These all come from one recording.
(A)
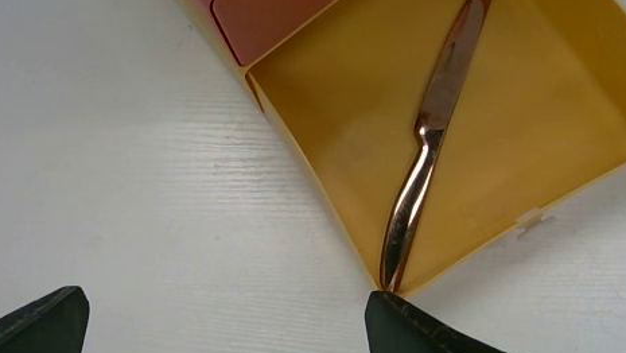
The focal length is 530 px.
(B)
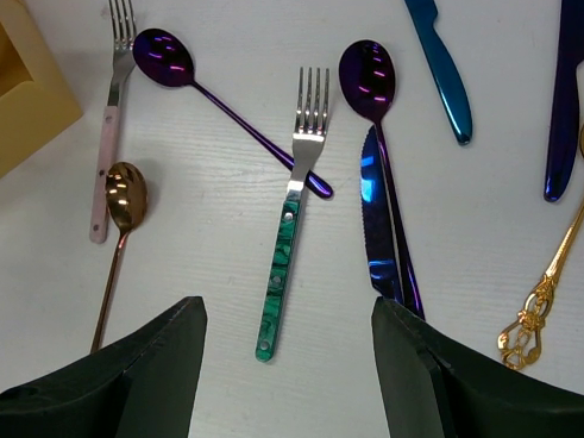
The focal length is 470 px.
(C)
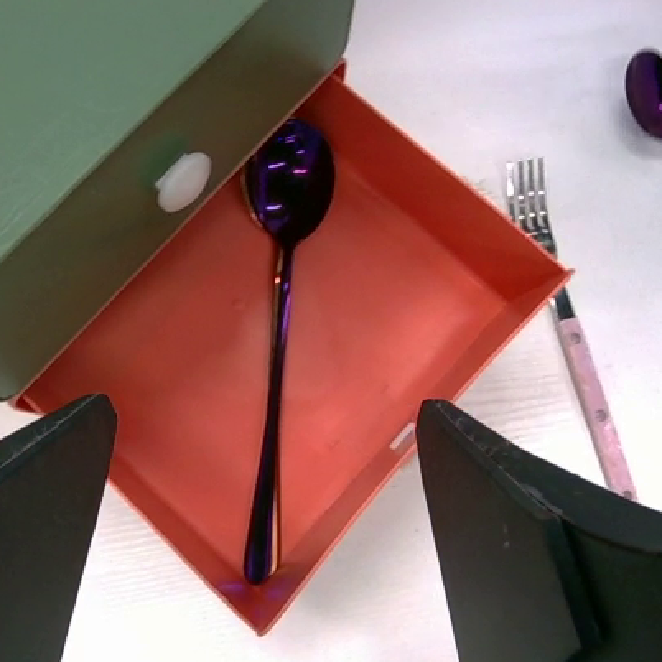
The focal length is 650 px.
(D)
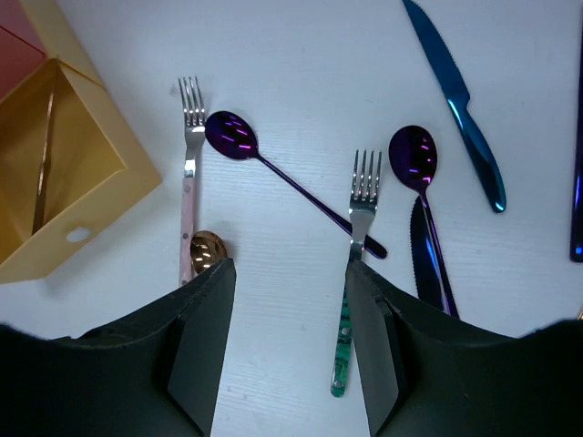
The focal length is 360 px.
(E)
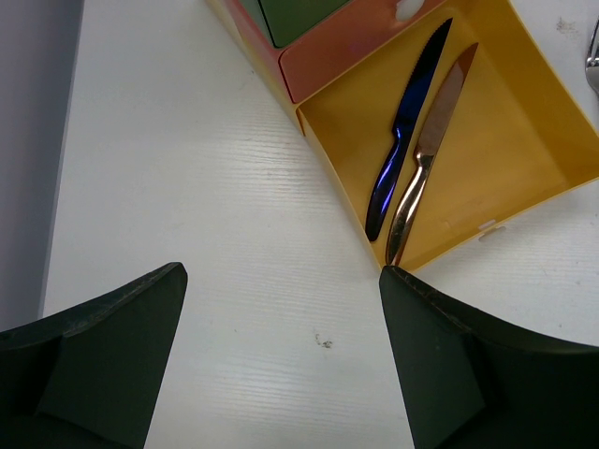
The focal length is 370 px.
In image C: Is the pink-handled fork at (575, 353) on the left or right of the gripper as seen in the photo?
right
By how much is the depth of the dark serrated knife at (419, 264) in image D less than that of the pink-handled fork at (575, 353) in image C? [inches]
2.5 inches
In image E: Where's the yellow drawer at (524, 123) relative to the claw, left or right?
right
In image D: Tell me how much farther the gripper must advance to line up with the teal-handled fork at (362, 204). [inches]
5.4 inches
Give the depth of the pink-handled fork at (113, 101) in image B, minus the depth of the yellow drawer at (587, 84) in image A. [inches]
3.0 inches
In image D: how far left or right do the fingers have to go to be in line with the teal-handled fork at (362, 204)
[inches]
2.5 inches to the right
